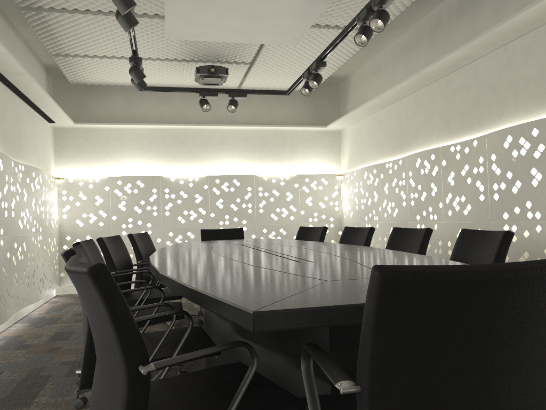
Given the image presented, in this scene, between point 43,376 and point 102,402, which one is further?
point 43,376

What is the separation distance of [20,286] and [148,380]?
3.73m

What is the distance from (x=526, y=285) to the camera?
751mm

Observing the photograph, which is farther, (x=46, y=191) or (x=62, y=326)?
(x=46, y=191)

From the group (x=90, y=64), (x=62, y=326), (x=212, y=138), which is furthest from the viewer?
(x=212, y=138)

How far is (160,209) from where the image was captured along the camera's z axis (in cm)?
587

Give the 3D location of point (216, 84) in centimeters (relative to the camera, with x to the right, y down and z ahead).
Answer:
(-59, -126, 496)

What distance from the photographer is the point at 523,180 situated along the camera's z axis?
316 cm

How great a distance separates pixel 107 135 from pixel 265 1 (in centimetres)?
364

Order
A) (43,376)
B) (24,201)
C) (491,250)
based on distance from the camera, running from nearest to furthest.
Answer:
(491,250) → (43,376) → (24,201)

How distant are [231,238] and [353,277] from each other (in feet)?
10.7

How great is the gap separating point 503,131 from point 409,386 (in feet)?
9.82

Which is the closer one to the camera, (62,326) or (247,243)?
(247,243)

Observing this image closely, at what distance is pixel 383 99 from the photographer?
4.87m

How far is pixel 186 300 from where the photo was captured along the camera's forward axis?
16.3ft

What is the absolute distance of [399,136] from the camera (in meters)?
4.94

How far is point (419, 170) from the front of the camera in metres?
4.42

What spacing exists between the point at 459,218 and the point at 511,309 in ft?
10.7

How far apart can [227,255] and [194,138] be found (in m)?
4.00

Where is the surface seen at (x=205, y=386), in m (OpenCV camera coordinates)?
(-0.18, 0.49, 1.27)

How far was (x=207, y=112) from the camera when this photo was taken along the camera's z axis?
618 cm

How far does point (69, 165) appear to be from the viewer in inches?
228

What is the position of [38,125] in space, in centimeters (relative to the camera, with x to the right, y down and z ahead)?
(-251, -85, 507)
